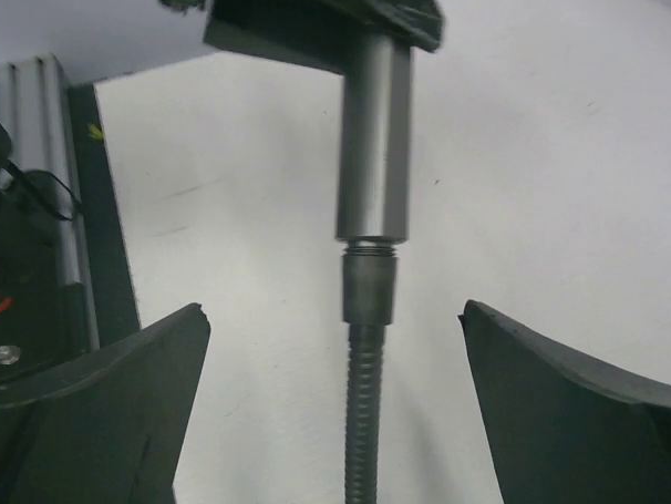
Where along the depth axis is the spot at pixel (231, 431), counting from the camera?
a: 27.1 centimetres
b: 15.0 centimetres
a
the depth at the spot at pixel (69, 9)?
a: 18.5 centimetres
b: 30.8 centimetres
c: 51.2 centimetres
c
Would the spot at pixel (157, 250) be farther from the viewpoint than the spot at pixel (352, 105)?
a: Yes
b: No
a
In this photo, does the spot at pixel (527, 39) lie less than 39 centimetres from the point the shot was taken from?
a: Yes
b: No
b
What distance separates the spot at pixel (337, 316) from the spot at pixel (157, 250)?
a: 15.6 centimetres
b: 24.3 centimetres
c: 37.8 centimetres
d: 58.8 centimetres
a
